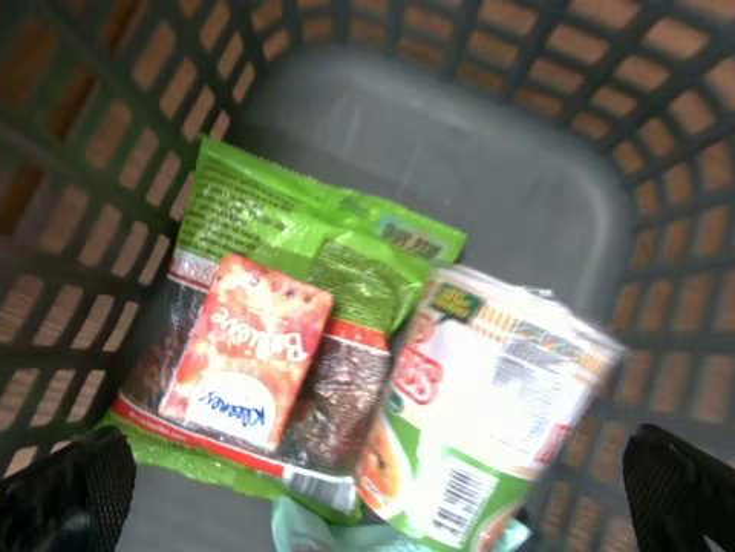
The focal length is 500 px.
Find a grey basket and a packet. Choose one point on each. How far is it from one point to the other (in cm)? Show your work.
Grey basket: at (663, 109), depth ≈ 23.5 cm
Packet: at (334, 236), depth ≈ 25.3 cm
Difference across the image ≈ 16.9 cm
Depth difference = 25.3 - 23.5 = 1.8 cm
Total distance = √(difference across the image² + depth difference²) = √(16.9² + 1.8²) = 17.0 cm
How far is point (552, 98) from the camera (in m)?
0.266
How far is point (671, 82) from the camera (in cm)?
22.3
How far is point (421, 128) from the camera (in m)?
0.293
